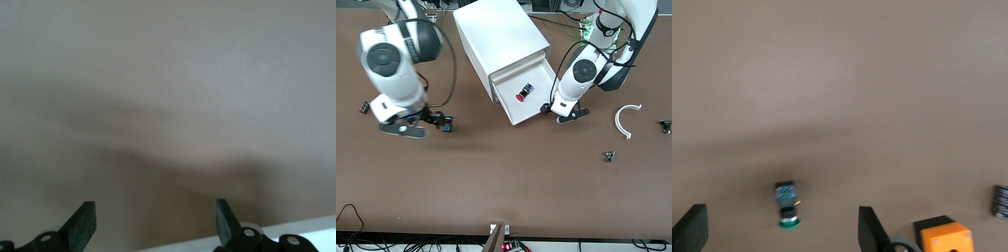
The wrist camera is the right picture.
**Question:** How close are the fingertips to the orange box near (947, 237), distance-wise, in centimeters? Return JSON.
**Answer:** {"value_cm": 41.4}

